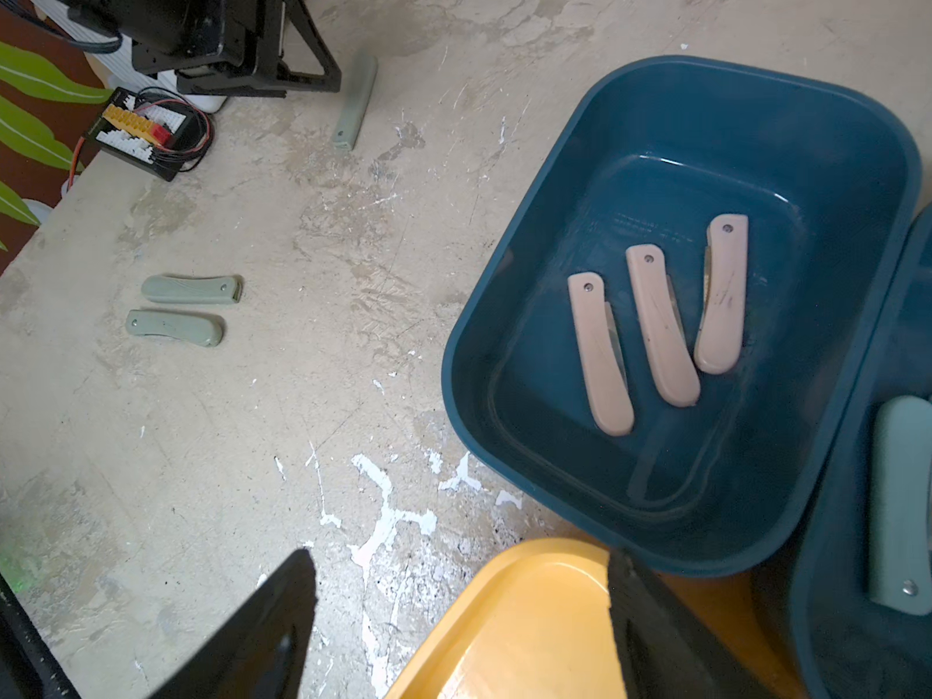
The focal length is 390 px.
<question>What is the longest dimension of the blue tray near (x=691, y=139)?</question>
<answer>241mm</answer>
